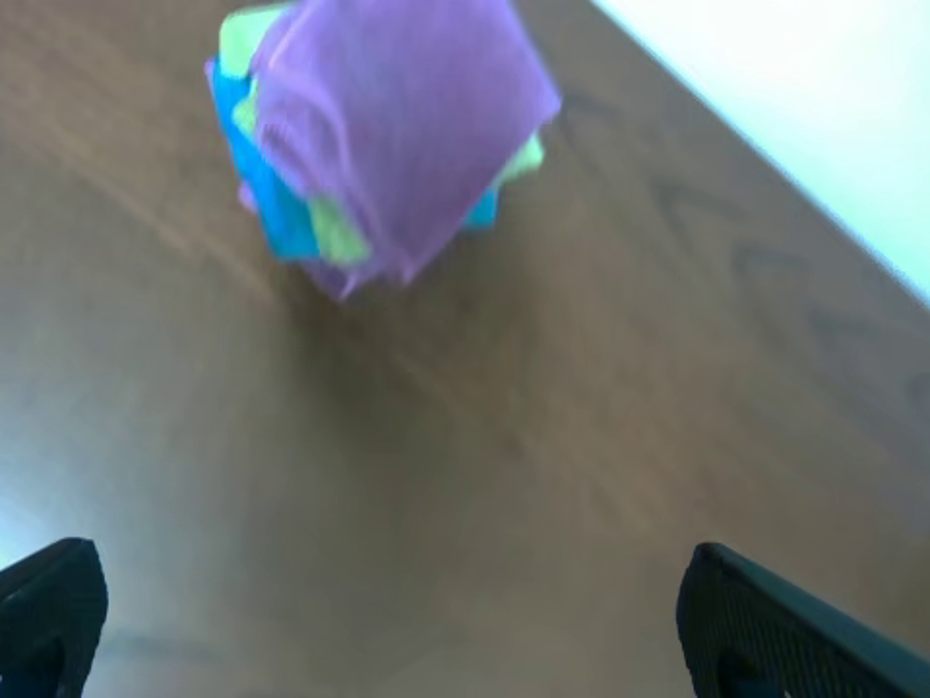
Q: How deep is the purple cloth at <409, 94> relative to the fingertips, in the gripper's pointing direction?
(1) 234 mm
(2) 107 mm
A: 1
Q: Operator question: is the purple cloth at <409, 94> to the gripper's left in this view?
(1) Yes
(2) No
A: 2
